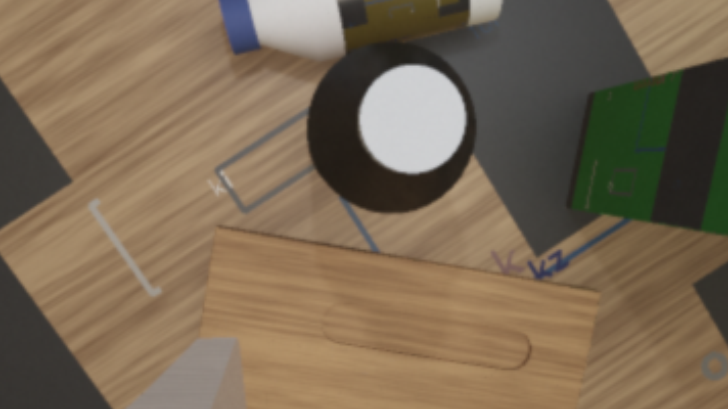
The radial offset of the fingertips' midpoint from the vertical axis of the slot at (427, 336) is 7.6 cm.
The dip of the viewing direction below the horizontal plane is 85°.
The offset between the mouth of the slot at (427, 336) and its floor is 0.5 cm.
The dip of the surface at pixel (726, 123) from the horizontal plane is 90°.
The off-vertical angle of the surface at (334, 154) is 25°.
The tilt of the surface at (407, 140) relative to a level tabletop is 0°.
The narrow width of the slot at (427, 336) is 2.2 cm.
